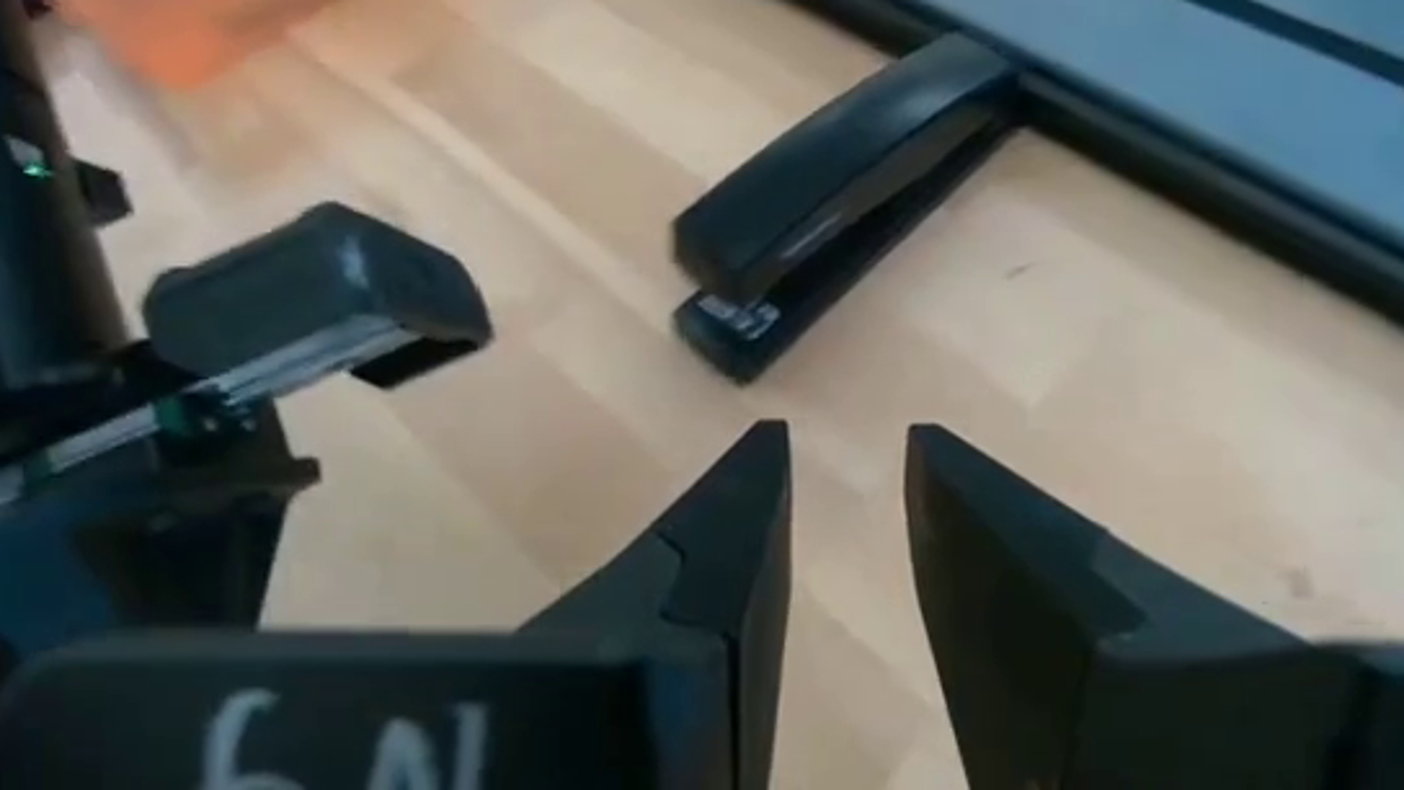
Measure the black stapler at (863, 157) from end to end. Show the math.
Physical size ≈ 15.0 cm
Opposite edges: (679, 333), (980, 47)
Size in pixels = √((980 − 679)² + (333 − 47)²) = 415 px
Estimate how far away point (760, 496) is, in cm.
8.4
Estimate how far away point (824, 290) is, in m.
0.291
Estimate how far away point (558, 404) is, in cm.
28.6
